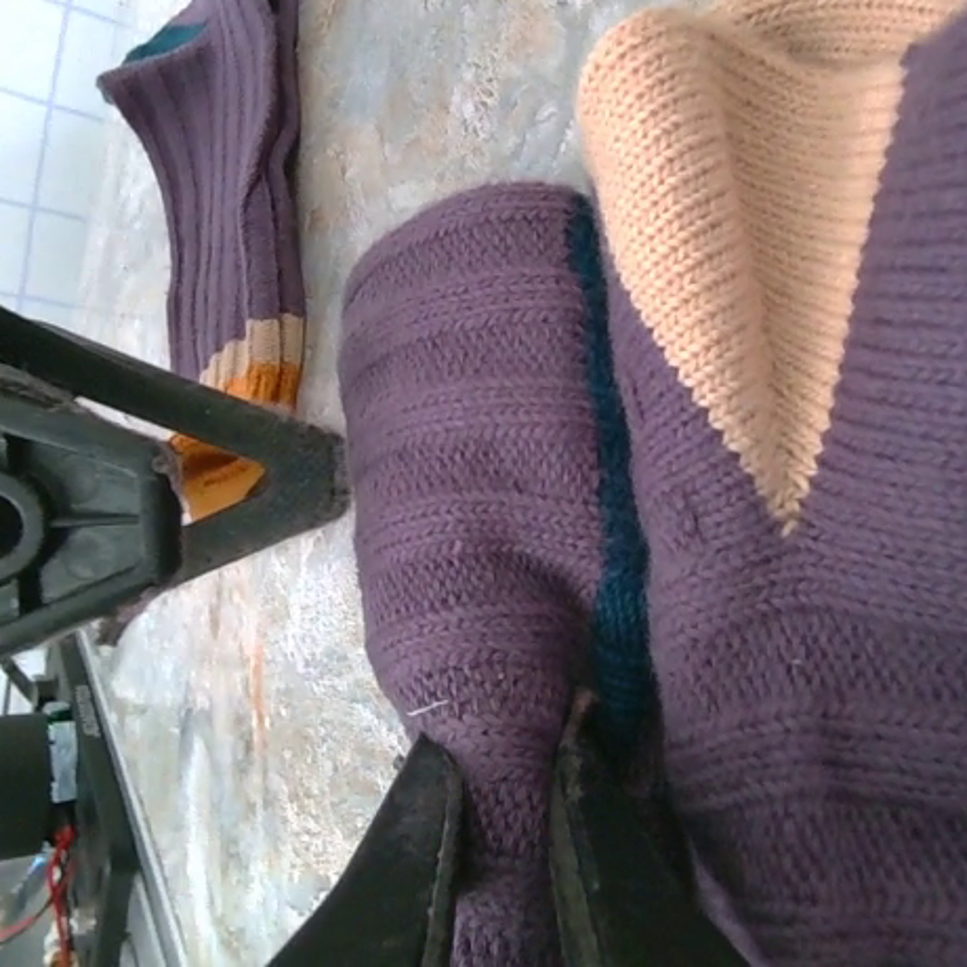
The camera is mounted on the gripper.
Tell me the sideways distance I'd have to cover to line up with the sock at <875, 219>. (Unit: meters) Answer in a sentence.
That's 0.031m to the right.
